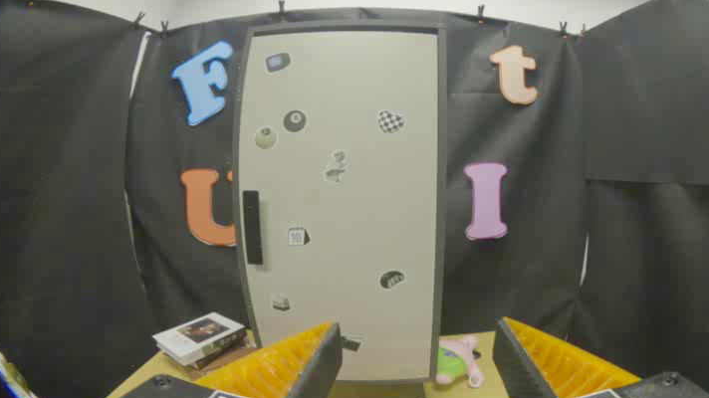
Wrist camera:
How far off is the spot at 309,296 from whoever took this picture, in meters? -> Around 0.580 meters
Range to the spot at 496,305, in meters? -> Around 1.132 meters
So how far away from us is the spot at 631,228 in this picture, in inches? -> Around 33.9 inches
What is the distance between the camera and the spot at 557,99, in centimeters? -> Around 107.2 centimeters
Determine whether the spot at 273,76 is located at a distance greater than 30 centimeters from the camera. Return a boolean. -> True
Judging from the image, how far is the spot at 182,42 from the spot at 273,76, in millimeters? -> Around 1008 millimeters
